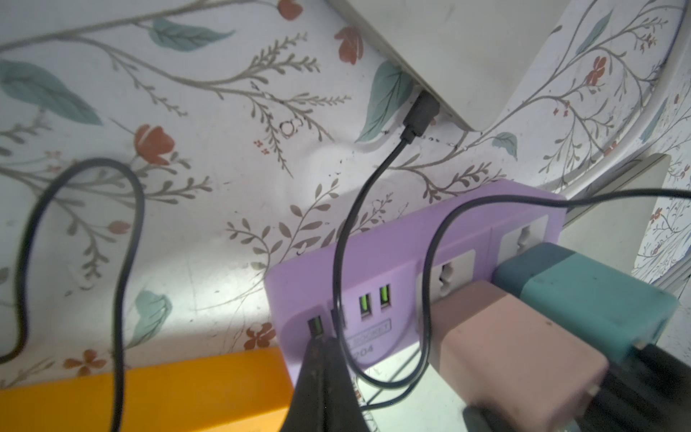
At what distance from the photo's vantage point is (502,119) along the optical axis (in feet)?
0.41

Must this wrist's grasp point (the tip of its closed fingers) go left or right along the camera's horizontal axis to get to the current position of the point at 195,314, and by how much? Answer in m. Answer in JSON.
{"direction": "left", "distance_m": 0.057}

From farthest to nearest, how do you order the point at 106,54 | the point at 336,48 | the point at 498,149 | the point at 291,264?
1. the point at 498,149
2. the point at 291,264
3. the point at 336,48
4. the point at 106,54

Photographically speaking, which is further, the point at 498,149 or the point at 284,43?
the point at 498,149

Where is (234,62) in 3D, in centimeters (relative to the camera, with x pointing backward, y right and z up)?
(-7.9, -3.1, 4.6)

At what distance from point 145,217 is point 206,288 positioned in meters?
0.04

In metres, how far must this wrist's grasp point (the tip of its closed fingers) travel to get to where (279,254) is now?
0.04

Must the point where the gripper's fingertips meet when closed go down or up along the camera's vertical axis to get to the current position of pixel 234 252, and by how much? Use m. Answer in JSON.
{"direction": "up", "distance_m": 0.036}

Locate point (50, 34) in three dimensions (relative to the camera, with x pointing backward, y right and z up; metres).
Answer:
(-0.061, -0.071, 0.043)

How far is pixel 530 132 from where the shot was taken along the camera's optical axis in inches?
5.30

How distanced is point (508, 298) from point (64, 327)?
17.9 cm

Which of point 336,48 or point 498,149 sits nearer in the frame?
point 336,48

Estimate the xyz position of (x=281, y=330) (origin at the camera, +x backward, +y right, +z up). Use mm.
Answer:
(-92, -18, -41)

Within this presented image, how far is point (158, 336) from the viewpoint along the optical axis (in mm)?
101

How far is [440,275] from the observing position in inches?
4.54

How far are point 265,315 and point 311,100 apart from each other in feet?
0.30

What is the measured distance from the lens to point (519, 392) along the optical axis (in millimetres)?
82

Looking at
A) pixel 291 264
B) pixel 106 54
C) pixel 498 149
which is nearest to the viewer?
pixel 106 54

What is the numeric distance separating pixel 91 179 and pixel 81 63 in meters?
0.03

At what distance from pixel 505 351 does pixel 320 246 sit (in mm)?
83

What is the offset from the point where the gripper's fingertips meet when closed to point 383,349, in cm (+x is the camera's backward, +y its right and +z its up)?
(-1.9, 2.5, -0.9)

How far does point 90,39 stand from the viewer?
6.5cm

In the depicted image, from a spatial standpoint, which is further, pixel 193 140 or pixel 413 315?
pixel 413 315

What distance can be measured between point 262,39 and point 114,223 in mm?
76

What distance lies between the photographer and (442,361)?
10.7 centimetres

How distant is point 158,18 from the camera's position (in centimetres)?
6.8

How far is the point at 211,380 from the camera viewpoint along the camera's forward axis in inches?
4.11
